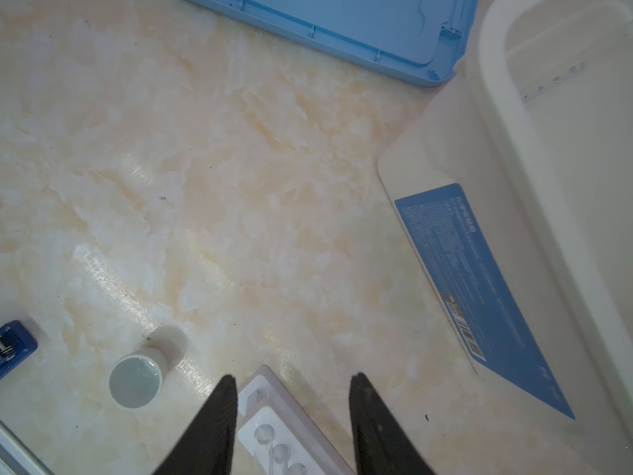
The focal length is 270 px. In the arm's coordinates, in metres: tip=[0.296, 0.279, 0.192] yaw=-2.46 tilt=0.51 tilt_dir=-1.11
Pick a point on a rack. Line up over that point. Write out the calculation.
Rack: pixel (275, 428)
Where the gripper would land: (267, 295)
Offset right in the image ≈ 0.005 m
Offset up in the image ≈ -0.098 m
Image right, in the arm's axes = (cos(yaw), sin(yaw)) = (cos(-2.46), sin(-2.46)) = (-0.777, -0.630)
Image up, in the arm's axes = (-sin(yaw), cos(yaw)) = (0.630, -0.777)
Move = offset right * image right + offset up * image up = 0.005 * (-0.777, -0.630) + (-0.098) * (0.630, -0.777) = (-0.066, 0.073) m
New position = tip + move = (0.296, 0.279) + (-0.066, 0.073) = (0.230, 0.352) m
Distance to move = sqrt((-0.066)^2 + 0.073^2) = 0.098 m
Lined up before moving (within 0.02 m)? 0.098 >= 0.02, so no
